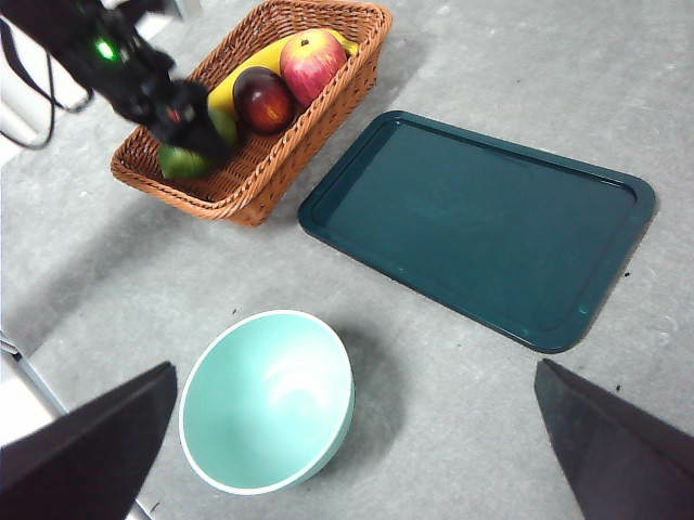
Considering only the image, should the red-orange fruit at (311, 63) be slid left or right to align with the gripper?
Right
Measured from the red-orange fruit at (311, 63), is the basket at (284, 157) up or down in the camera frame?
Down
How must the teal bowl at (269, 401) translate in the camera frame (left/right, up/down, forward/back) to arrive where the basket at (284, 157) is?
2 mm to the right / 199 mm up / 64 mm forward
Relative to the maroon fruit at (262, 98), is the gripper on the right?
Yep
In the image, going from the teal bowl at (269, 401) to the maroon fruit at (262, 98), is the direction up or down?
Up
